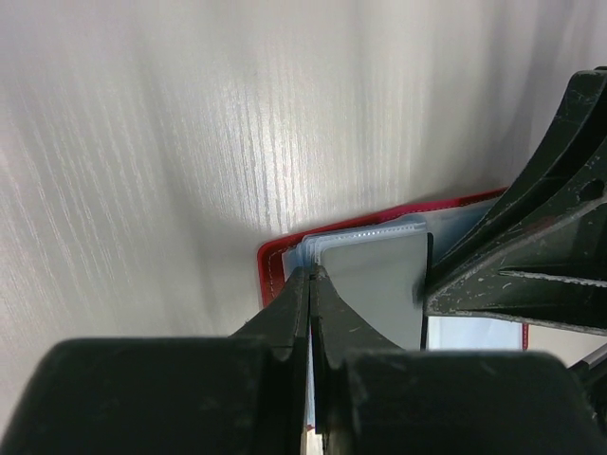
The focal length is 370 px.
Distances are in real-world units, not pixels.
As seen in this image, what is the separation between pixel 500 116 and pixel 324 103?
0.344ft

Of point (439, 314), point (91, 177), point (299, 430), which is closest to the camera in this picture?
point (299, 430)

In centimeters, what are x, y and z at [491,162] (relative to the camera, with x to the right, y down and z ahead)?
(9.8, -3.5, 19.7)

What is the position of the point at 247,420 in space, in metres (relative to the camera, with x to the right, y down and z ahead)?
(-0.005, 0.016, 0.031)

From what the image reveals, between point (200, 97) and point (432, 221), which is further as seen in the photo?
point (432, 221)

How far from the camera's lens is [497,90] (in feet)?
0.603

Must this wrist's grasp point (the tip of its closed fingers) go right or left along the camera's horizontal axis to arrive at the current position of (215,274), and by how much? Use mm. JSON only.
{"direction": "left", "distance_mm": 36}

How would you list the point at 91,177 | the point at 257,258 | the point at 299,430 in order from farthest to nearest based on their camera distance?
the point at 257,258 → the point at 91,177 → the point at 299,430

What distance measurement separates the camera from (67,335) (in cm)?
12.2

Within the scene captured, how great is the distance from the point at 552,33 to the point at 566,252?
0.119 metres

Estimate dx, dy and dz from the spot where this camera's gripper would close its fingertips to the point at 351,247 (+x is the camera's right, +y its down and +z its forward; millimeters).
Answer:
(17, -11, 4)

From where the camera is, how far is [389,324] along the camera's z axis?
0.576ft

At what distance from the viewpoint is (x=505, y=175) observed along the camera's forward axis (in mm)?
206

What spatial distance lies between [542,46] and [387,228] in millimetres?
132

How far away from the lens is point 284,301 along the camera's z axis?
10.3 cm

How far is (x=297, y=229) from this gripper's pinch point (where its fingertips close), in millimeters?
20

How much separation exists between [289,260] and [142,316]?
5.8cm

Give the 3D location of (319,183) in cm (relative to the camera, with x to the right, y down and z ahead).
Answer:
(0.4, -1.8, 15.1)

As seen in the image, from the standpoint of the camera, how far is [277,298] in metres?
0.108

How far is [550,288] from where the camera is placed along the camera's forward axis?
160 mm

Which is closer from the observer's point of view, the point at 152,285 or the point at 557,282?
the point at 152,285

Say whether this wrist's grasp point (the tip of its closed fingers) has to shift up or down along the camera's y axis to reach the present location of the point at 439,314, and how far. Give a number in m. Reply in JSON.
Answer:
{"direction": "down", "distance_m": 0.021}

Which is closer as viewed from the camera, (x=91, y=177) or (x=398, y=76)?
(x=91, y=177)

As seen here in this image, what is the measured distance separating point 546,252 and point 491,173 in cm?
6.2

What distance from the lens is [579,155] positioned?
15.2cm

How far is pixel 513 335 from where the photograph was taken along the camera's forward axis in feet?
0.786

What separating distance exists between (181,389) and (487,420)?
1.00 inches
